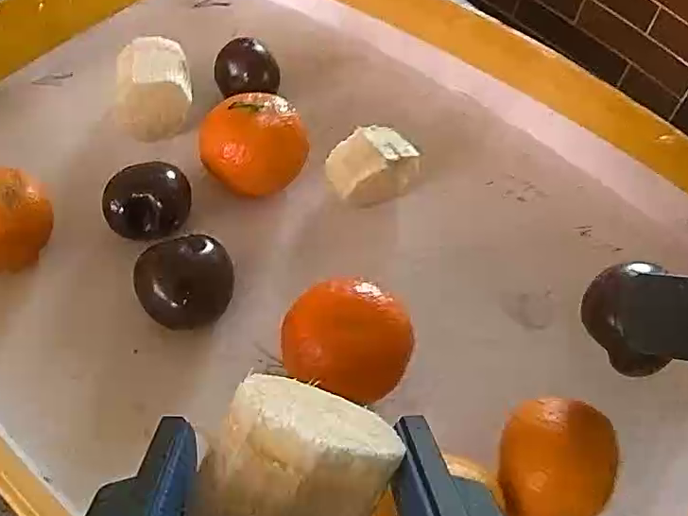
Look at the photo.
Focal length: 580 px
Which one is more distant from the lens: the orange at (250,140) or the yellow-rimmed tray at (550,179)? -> The yellow-rimmed tray
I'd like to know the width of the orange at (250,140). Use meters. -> 0.036 meters
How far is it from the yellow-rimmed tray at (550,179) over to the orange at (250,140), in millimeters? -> 126 millimeters
